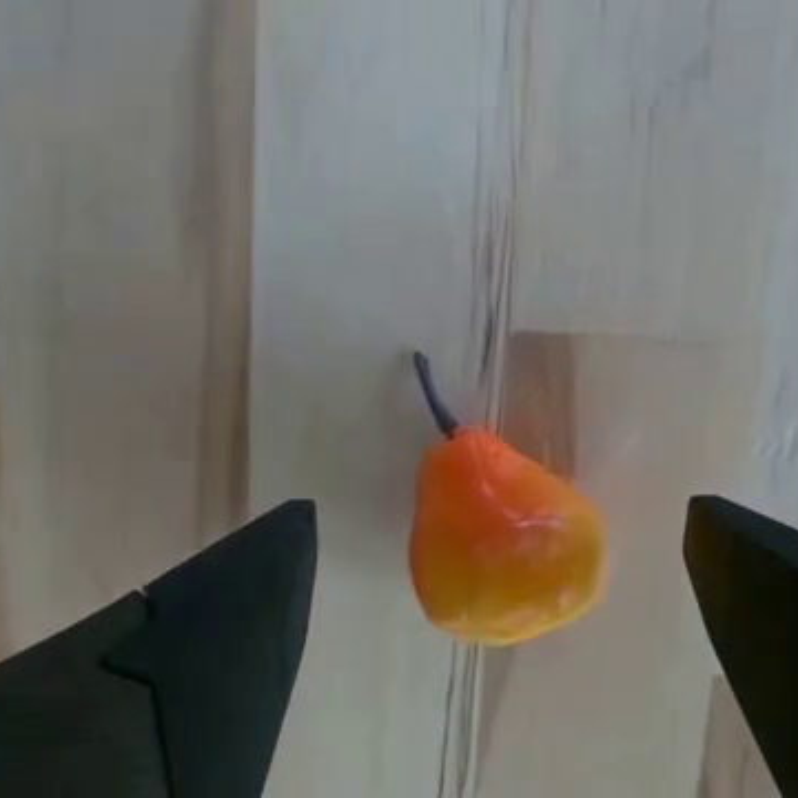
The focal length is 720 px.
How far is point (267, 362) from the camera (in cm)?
12.3
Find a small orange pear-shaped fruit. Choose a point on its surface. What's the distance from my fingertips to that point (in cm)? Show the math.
Where the fingertips would meet: pixel (516, 522), depth ≈ 10.9 cm
Small orange pear-shaped fruit: pixel (497, 539), depth ≈ 10.4 cm
Ahead = object depth - fingertip depth = 10.4 - 10.9 = -0.5 cm
Right of the fingertips ≈ -0.3 cm
Down from the fingertips ≈ 0.2 cm
Total distance = sqrt(ahead^2 + right^2 + down^2) = sqrt((-0.5)^2 + (-0.3)^2 + 0.2^2) = 0.6 cm
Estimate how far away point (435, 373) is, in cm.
12.4
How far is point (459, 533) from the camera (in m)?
0.105
